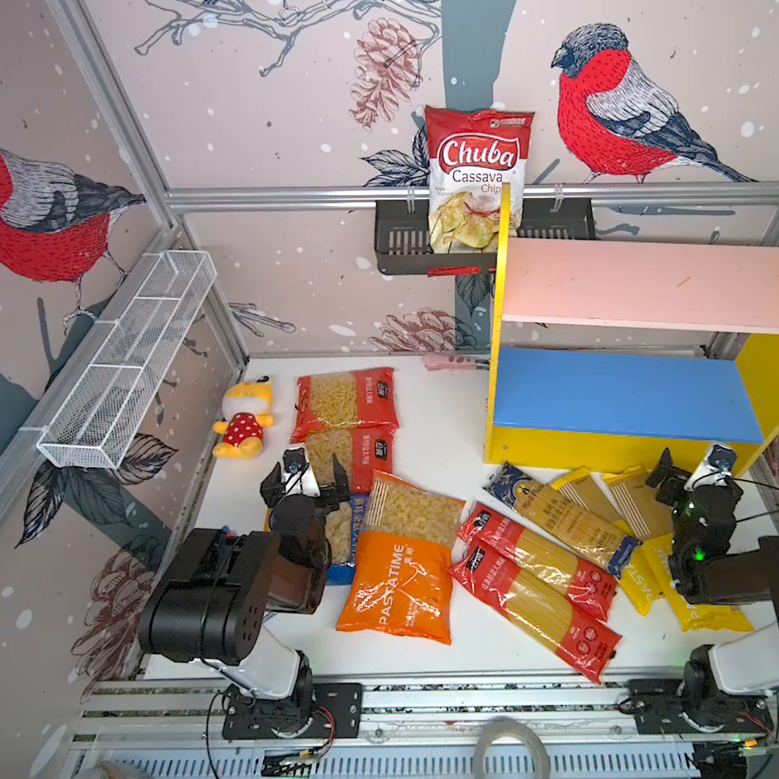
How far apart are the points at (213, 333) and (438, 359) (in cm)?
53.4
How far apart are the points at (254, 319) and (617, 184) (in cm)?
85.7
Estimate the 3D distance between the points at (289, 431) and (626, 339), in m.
0.84
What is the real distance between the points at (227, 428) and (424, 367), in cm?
45.3
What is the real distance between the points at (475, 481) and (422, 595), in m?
0.26
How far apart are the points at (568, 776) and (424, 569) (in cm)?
34.7
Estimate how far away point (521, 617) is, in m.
0.81
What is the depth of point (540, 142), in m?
0.90
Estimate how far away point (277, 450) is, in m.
1.05
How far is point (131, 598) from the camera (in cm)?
86.7
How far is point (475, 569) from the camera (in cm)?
85.7
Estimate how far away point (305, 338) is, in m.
1.24
